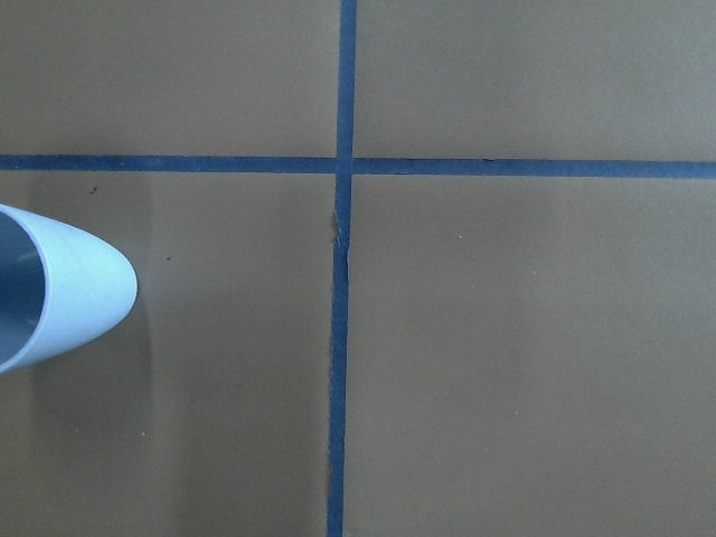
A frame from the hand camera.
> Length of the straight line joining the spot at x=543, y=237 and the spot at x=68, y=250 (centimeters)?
Approx. 26.1 centimeters.
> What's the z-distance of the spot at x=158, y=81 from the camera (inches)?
Approx. 12.9 inches.
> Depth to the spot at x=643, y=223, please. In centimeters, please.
Approx. 31.4 centimeters.
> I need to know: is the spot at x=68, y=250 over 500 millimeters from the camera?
No.
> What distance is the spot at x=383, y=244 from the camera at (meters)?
Approx. 0.321 meters.
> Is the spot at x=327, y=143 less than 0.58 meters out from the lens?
Yes.
